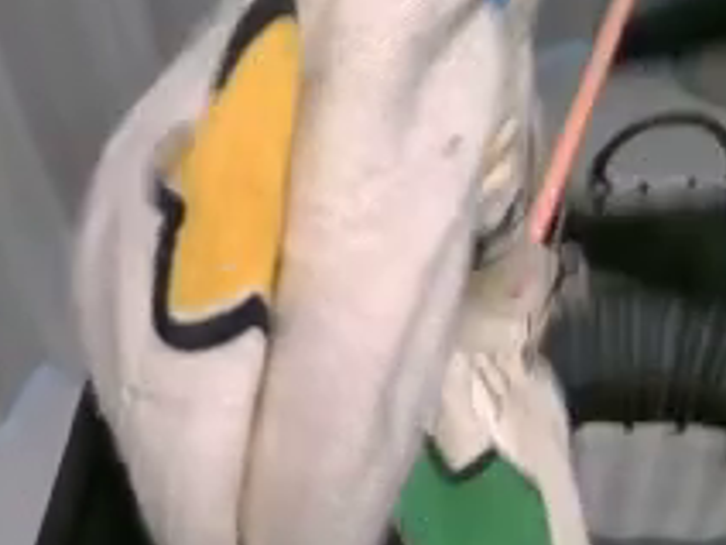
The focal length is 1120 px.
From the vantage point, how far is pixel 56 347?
1.571 metres

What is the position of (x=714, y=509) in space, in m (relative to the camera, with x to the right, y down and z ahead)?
(0.275, 0.194, 0.973)

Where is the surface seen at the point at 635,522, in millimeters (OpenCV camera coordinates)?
(221, 212, 991)

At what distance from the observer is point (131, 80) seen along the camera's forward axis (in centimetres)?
137.7

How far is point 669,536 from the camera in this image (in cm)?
100.0

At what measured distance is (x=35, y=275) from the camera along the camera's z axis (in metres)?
1.469

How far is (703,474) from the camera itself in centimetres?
94.2

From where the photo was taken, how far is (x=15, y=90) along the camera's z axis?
1.263 m

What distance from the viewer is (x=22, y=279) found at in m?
1.472

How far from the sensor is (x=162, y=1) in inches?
53.91

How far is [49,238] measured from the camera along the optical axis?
56.00 inches
